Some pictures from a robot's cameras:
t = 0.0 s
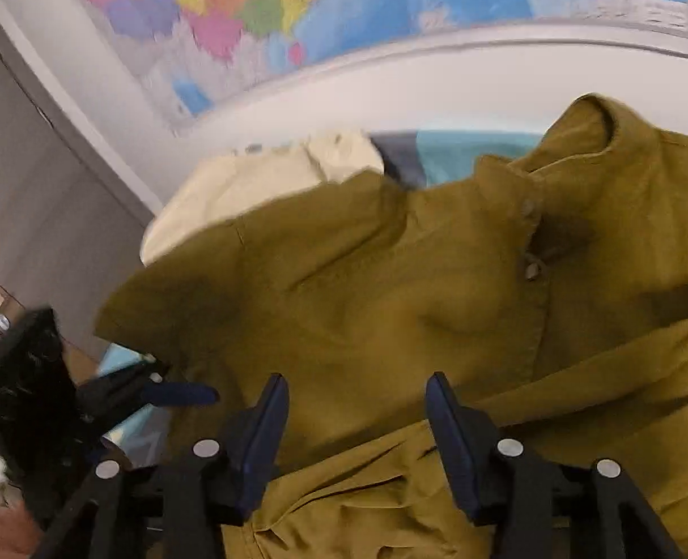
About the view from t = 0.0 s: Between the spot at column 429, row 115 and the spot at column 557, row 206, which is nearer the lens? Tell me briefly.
It looks like the spot at column 557, row 206 is nearer.

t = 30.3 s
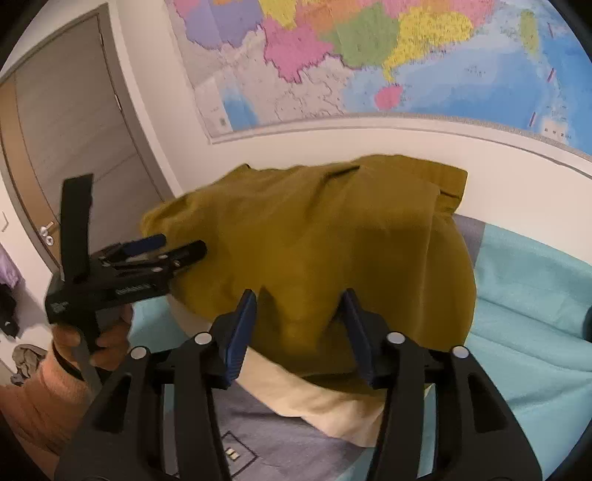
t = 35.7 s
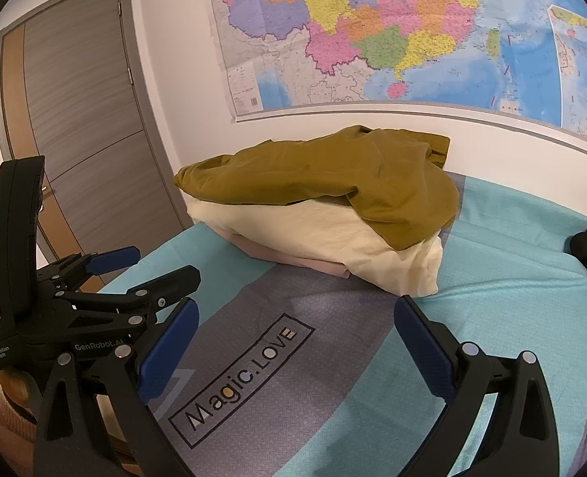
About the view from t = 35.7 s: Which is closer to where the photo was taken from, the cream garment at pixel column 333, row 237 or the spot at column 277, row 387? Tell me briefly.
The spot at column 277, row 387 is the nearer one.

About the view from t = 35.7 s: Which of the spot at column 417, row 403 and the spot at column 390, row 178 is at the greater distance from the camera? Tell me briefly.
The spot at column 390, row 178 is further.

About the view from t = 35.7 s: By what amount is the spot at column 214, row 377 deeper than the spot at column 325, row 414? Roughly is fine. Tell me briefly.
The spot at column 214, row 377 sits 4 centimetres further back.

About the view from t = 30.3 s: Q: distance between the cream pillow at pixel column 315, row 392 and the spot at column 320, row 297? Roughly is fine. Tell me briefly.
They're about 7 centimetres apart.

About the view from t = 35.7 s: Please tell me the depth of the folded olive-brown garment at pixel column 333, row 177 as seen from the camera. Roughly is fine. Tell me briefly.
It's 22 centimetres away.

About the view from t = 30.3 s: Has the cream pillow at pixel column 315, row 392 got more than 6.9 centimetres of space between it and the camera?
yes

